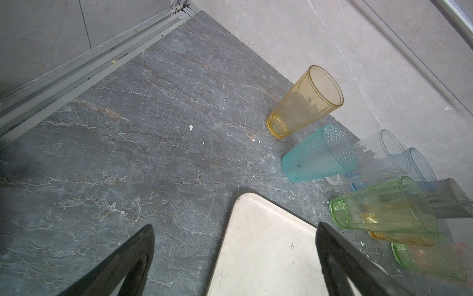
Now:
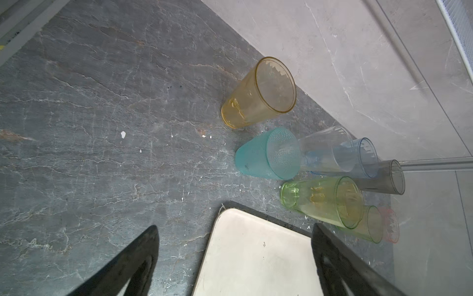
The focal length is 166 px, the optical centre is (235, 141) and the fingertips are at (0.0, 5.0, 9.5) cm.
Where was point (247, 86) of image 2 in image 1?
[300, 88]
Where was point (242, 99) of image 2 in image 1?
[294, 100]
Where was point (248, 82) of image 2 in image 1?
[302, 83]
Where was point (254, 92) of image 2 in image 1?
[308, 90]
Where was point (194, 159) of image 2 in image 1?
[246, 159]
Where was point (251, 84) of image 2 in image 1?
[305, 83]
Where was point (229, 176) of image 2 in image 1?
[278, 181]
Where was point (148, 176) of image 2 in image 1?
[209, 166]
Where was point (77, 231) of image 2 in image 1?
[148, 204]
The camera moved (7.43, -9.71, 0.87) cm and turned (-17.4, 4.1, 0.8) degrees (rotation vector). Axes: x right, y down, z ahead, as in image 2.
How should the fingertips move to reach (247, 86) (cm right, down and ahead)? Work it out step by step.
In image 1: (300, 88)
Lens distortion: small
With the camera's turn undone = (300, 88) rotated by (17.4, -4.1, -0.8) degrees = (295, 26)
Disparity in y = 26 - 86 = -60 px
Pixels from centre = 26 - 141 = -115 px
Depth = (focal length * move down - pixels from centre * move ahead) / disparity = (166 * (-9.71) - (-115) * 0.87) / (-60) = (-1611.86 - (-100.05)) / (-60) = -1511.81 / (-60) = 25.2 cm
Right of the camera ~ 1.8 cm
Down from the camera ~ -7.8 cm
From the fingertips = (right, down, depth) - fingertips = (1.8, -7.8, 25.2) - (0.0, 5.0, 9.5) = (1.8, -12.8, 15.7) cm
Between the fingers? no
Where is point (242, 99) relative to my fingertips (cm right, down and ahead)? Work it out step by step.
In image 1: (294, 100)
Lens distortion: small
With the camera's turn undone = (294, 100) rotated by (17.4, -4.1, -0.8) degrees = (287, 41)
Disparity in y = 41 - 99 = -58 px
Pixels from centre = 41 - 141 = -100 px
Depth = (focal length * move down - pixels from centre * move ahead) / disparity = (166 * (-9.71) - (-100) * 0.87) / (-58) = (-1611.86 - (-87)) / (-58) = -1524.86 / (-58) = 26.3 cm
Right of the camera ~ 1.1 cm
Down from the camera ~ -6.2 cm
From the fingertips = (right, down, depth) - fingertips = (1.1, -6.2, 26.3) - (0.0, 5.0, 9.5) = (1.1, -11.2, 16.8) cm
Between the fingers? no
